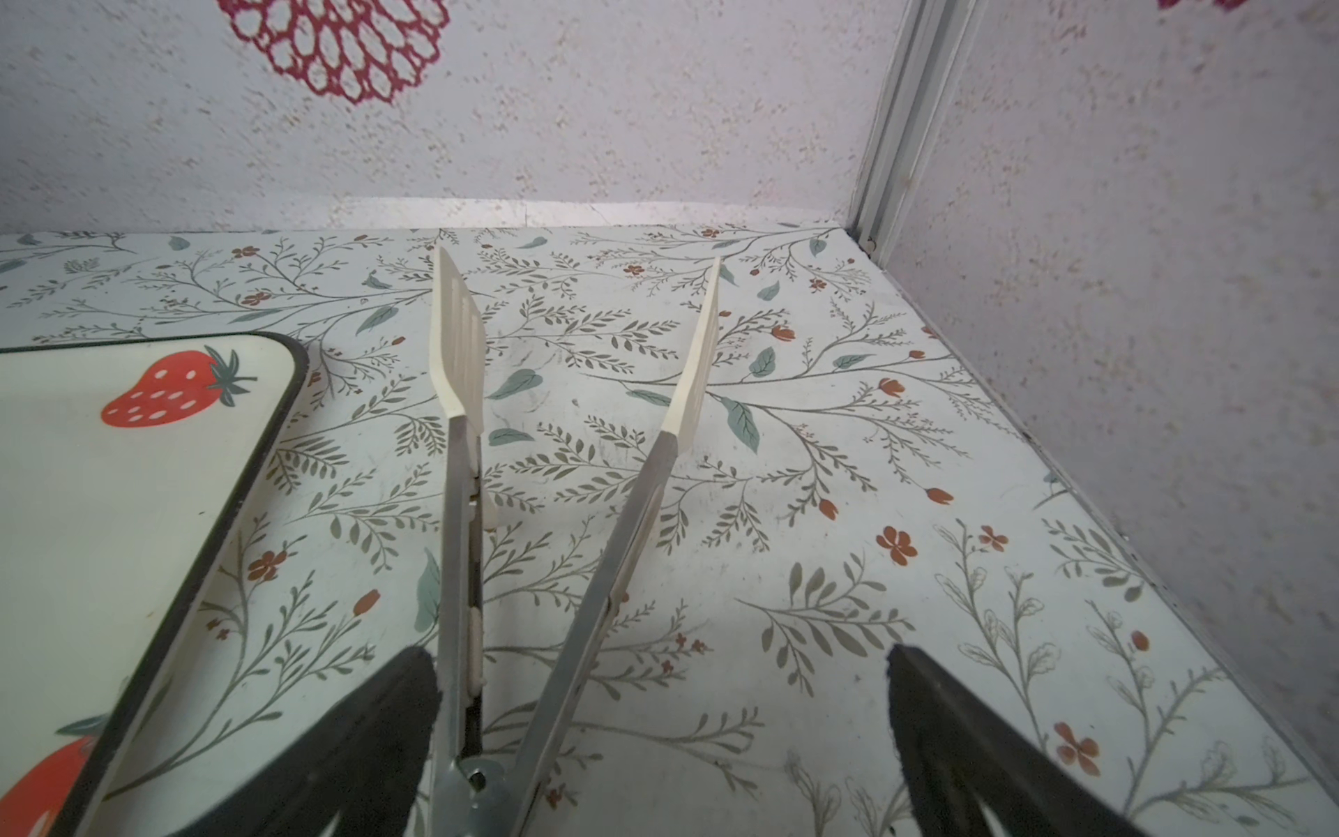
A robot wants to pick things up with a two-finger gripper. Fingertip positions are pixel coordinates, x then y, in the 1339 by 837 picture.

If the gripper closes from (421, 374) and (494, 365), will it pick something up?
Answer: Yes

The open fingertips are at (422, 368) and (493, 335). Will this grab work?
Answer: Yes

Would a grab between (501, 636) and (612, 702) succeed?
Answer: No

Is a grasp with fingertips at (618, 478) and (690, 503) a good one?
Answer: Yes

